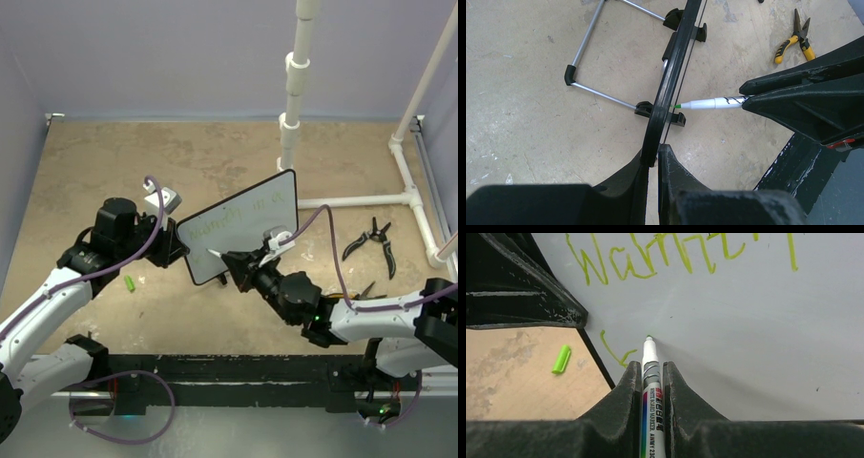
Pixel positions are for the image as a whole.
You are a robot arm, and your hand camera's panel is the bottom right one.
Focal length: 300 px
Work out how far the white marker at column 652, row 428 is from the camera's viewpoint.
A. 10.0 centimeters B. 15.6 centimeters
A. 10.0 centimeters
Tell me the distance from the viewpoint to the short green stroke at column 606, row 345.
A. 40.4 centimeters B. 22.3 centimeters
B. 22.3 centimeters
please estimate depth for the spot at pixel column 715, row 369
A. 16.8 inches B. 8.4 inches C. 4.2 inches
B. 8.4 inches
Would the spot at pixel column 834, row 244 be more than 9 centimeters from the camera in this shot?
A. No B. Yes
B. Yes
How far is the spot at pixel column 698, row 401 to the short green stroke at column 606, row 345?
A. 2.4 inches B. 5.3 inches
B. 5.3 inches
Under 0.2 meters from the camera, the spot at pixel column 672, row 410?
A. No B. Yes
B. Yes
